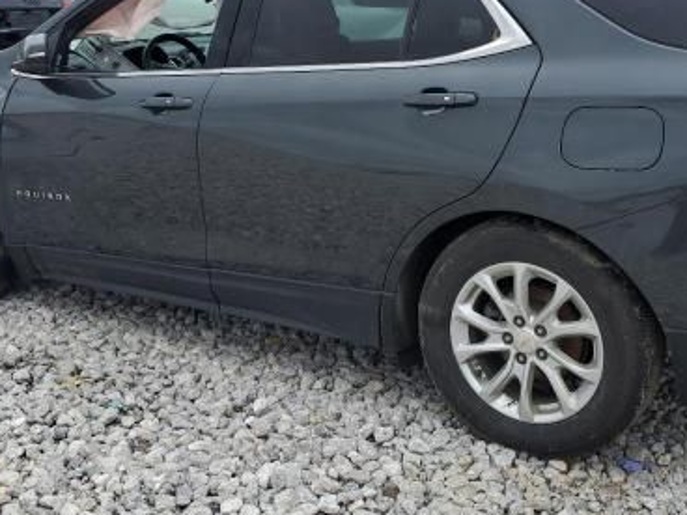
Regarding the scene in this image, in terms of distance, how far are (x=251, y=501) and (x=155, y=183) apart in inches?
52.0

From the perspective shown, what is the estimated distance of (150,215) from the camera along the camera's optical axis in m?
3.96

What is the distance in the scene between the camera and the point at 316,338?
170 inches

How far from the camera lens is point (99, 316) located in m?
4.66

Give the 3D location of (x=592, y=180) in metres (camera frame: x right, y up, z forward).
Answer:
(0.69, 0.21, 2.89)

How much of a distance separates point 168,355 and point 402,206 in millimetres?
1381

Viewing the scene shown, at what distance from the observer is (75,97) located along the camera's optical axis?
13.6 ft

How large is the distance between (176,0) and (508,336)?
6.57 feet

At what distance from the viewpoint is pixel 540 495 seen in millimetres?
3104

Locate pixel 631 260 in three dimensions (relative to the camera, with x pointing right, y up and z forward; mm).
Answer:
(796, -8, 2881)

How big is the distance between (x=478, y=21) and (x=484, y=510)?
145 centimetres

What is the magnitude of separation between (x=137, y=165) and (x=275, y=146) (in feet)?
2.20

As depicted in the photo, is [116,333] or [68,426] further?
[116,333]

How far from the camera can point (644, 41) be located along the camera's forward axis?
9.54ft

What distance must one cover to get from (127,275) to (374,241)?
48.1 inches

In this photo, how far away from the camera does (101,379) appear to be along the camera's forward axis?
13.1 ft

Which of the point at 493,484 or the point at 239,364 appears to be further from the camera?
the point at 239,364

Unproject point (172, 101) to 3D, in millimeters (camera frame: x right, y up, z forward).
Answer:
(-615, 562, 3806)

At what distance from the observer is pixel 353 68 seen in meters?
3.40

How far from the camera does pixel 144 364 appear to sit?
4.13m
